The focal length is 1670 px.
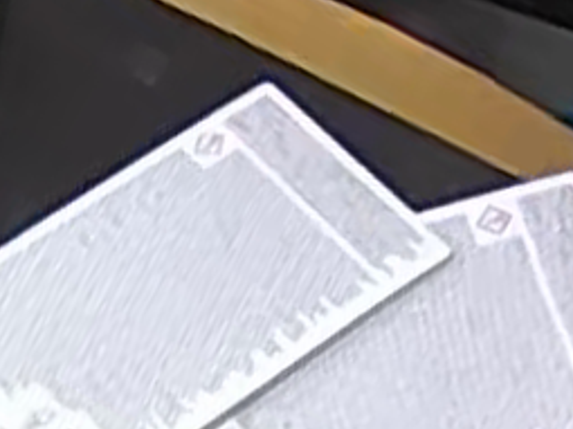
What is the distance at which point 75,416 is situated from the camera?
0.558m

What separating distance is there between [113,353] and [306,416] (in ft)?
0.240

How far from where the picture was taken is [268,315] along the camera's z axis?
1.859ft

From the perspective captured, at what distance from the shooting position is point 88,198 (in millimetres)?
623

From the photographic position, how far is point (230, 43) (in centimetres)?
69.0

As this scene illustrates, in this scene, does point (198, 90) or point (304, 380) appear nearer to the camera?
point (304, 380)

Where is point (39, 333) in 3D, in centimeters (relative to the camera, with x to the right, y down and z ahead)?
(-8.5, 4.1, 58.1)

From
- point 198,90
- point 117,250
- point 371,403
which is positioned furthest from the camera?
point 198,90

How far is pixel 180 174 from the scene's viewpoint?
2.024 ft

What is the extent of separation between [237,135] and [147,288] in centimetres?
7.4

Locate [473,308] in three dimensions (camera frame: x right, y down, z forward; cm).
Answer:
(6.3, 3.2, 56.1)

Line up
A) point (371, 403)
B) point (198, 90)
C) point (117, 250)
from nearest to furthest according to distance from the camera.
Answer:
point (371, 403) < point (117, 250) < point (198, 90)

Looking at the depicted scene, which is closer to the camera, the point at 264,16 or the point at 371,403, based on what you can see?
the point at 371,403

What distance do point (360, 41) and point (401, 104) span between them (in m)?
0.035

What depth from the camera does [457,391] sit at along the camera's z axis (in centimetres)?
53.8

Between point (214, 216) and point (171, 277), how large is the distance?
0.030 m

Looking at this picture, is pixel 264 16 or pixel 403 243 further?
pixel 264 16

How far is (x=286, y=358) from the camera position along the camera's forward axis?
0.558 m

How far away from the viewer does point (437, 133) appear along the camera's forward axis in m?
0.662

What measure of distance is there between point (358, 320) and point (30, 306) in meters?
0.117

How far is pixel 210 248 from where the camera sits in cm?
59.3

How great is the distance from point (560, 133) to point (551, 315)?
4.92 inches

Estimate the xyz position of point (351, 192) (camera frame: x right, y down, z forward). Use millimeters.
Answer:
(23, -8, 596)
